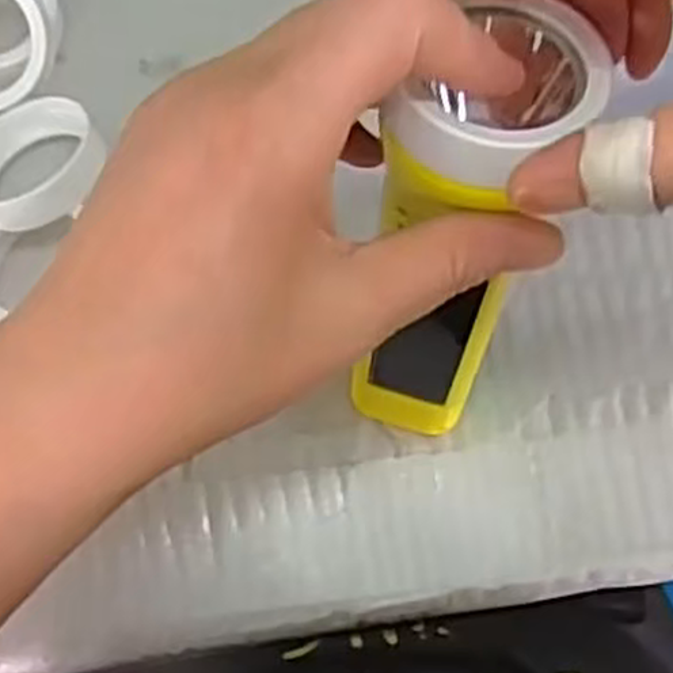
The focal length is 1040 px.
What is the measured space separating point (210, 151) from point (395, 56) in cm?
4.2

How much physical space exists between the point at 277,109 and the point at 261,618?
212 millimetres

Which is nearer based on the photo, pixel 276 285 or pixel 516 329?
pixel 276 285

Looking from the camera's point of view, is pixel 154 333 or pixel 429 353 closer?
pixel 154 333

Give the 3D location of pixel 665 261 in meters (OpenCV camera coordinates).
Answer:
(0.128, -0.029, 0.408)

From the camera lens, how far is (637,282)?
40.5 centimetres

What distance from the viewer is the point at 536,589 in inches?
14.95

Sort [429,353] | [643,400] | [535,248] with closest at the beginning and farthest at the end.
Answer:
[535,248]
[429,353]
[643,400]

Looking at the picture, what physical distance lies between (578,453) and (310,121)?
215 millimetres

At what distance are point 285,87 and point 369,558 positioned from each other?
208 millimetres

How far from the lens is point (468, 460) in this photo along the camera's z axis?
384 millimetres

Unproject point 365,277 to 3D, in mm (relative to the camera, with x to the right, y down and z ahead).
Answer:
(7, -13, 243)

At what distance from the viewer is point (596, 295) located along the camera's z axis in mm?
402

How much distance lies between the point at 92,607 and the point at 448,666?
149mm

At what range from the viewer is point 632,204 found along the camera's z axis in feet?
0.739

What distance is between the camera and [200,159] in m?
0.219

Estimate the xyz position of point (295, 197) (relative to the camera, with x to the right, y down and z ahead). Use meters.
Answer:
(-0.009, -0.029, 0.221)

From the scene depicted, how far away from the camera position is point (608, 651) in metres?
0.513

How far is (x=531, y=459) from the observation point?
1.268 ft

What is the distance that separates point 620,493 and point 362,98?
22.3cm

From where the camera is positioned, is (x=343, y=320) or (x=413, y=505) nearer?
(x=343, y=320)

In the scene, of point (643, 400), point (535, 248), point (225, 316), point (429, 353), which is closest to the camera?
point (225, 316)

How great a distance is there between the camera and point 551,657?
1.684 ft
